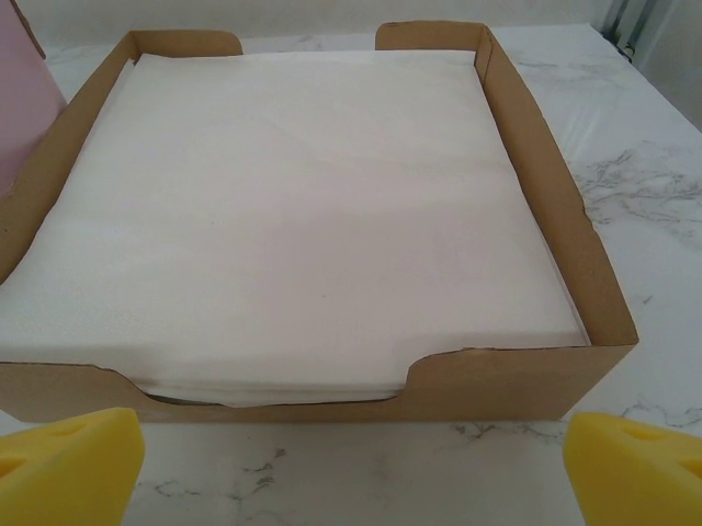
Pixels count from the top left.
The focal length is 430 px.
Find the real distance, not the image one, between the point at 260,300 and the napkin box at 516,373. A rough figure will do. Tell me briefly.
Just about 83 mm.

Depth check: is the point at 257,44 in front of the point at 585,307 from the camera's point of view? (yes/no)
no

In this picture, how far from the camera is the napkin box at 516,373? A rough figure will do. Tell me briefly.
Depth: 128 mm.

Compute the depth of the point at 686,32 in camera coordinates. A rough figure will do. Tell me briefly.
Approximately 359 mm.

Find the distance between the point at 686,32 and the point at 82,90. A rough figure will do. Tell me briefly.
Best guess: 450 mm.

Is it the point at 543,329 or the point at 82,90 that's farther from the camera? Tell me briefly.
the point at 82,90

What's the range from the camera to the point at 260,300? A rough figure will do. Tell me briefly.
144 mm from the camera.

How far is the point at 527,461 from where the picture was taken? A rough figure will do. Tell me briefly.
About 152 mm from the camera.

